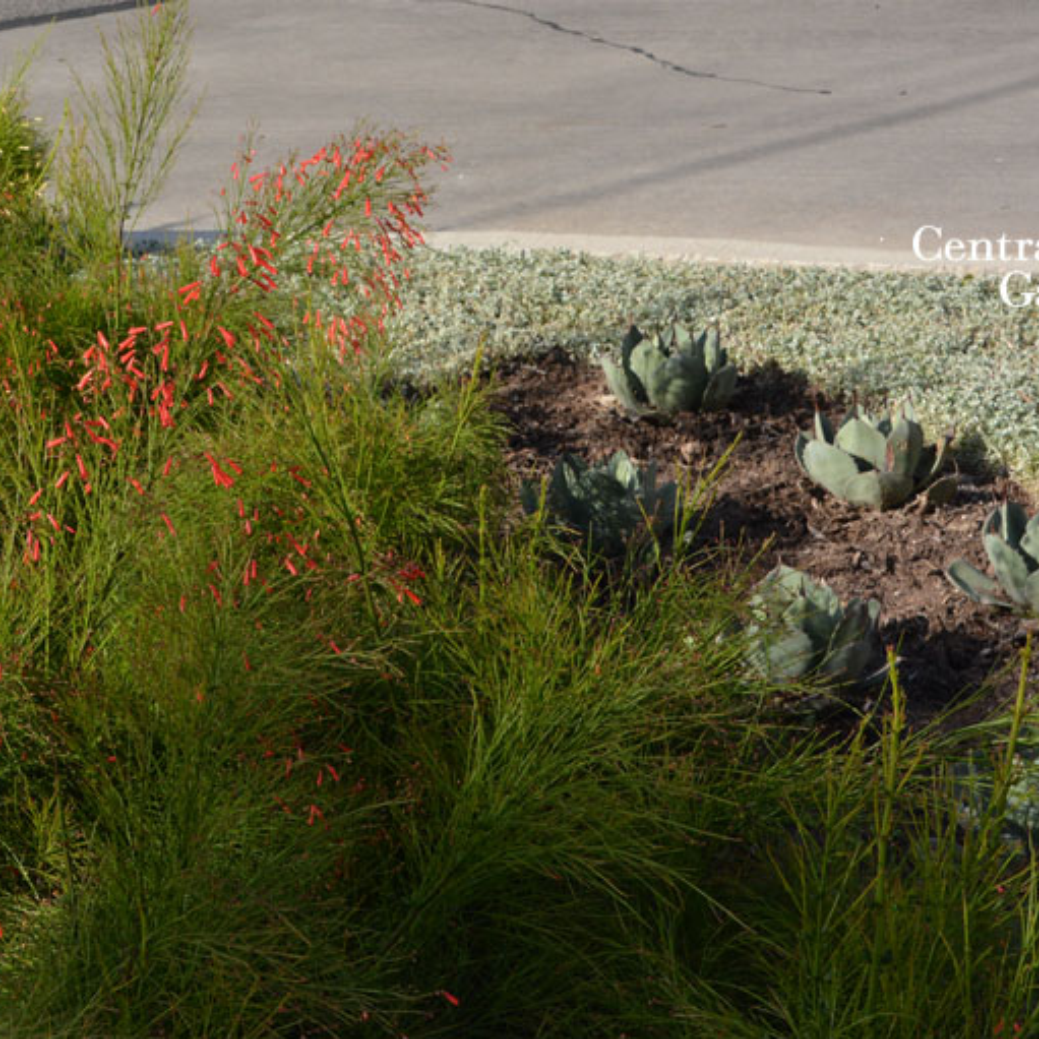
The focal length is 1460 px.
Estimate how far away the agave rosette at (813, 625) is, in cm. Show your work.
Edge pixels: (746, 625), (878, 625)
Actual size ≈ 26.5 cm
Apparent size = 878 - 746 = 132 px
Depth = focal length · actual size / apparent size = 1460 · 26.5 / 132 = 293.1 cm
